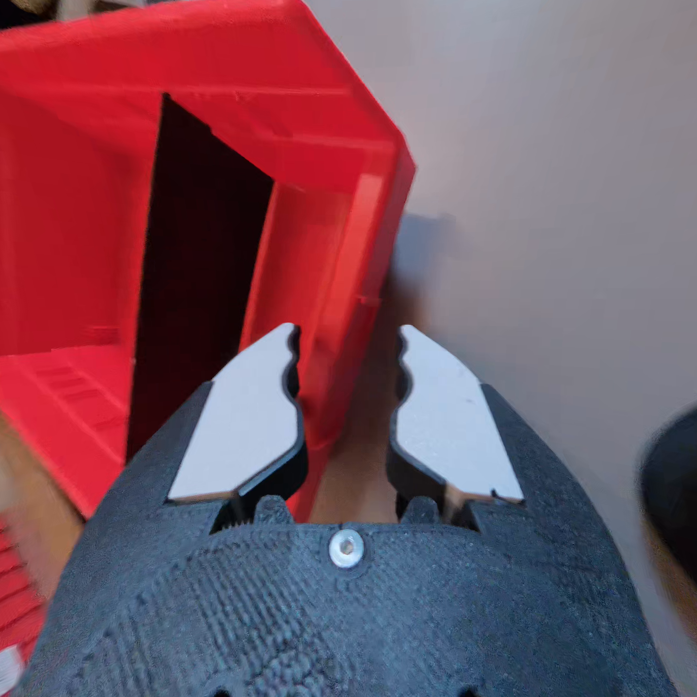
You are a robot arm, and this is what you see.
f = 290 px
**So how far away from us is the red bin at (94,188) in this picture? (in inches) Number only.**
9.7

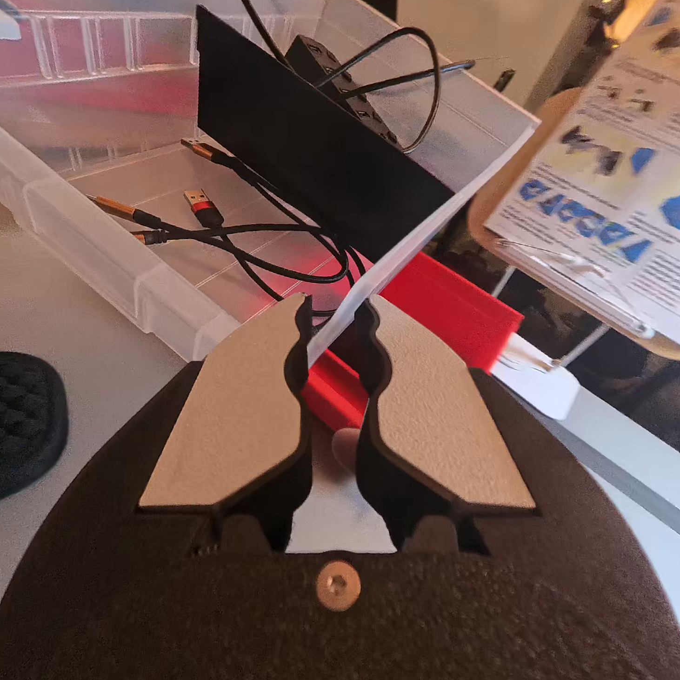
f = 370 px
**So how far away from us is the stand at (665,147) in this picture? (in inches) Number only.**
17.5

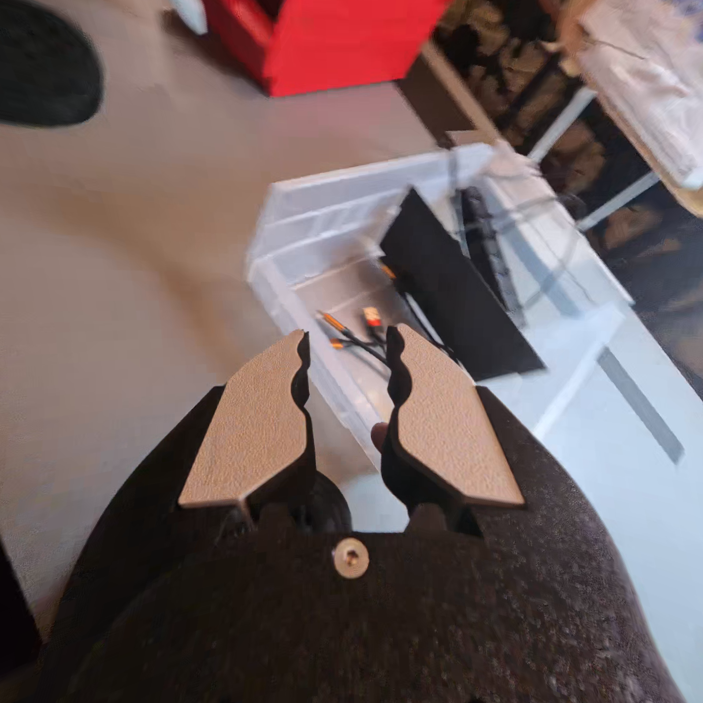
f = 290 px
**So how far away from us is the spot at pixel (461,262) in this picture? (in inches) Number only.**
9.6

